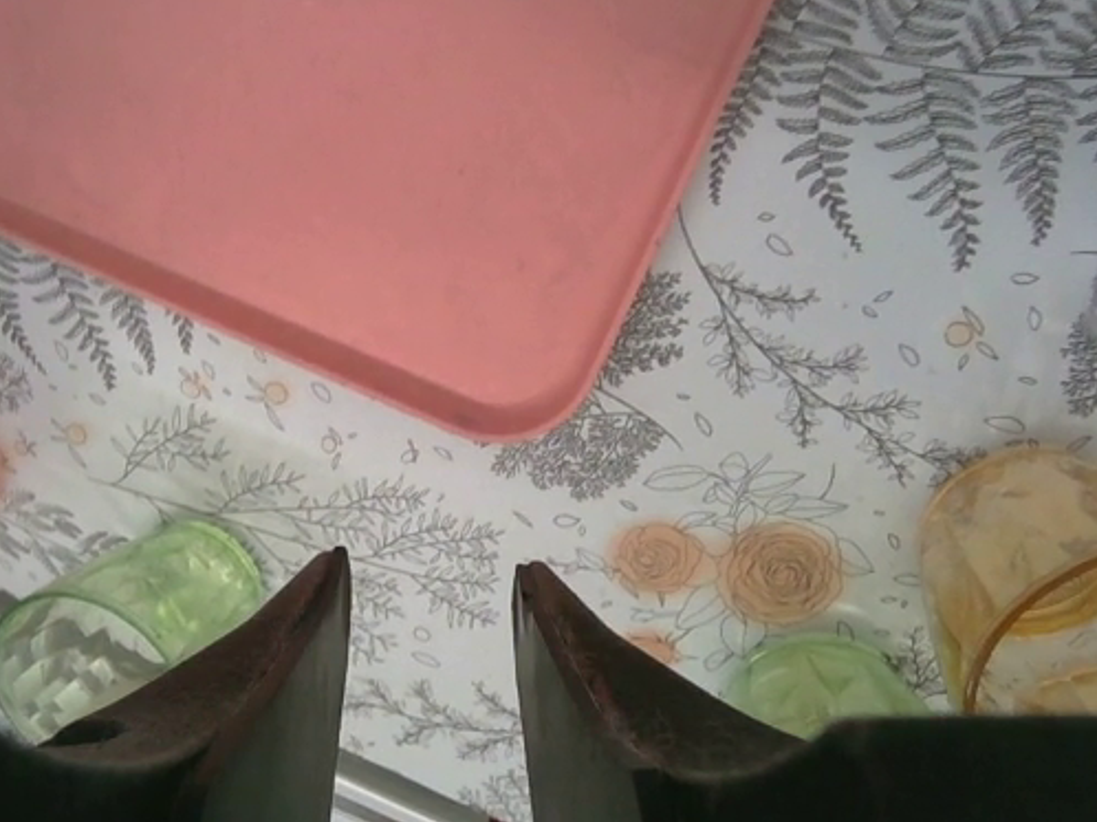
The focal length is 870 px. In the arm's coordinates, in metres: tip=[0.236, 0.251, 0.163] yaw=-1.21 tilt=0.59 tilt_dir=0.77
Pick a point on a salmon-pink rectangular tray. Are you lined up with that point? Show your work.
Salmon-pink rectangular tray: pixel (395, 159)
Where the gripper would land: (551, 382)
Gap right in the image ≈ -0.052 m
Gap up in the image ≈ 0.070 m
Image right, in the arm's axes = (cos(yaw), sin(yaw)) = (cos(-1.21), sin(-1.21)) = (0.353, -0.936)
Image up, in the arm's axes = (-sin(yaw), cos(yaw)) = (0.936, 0.353)
Move = gap right × image right + gap up × image up = -0.052 × (0.353, -0.936) + 0.070 × (0.936, 0.353) = (0.047, 0.073) m
Target = tip + move = (0.236, 0.251) + (0.047, 0.073) = (0.283, 0.324) m
Distance to move = √(0.047² + 0.073²) = 0.087 m
Lined up (within 0.02 m)? 0.087 ≥ 0.02, so no
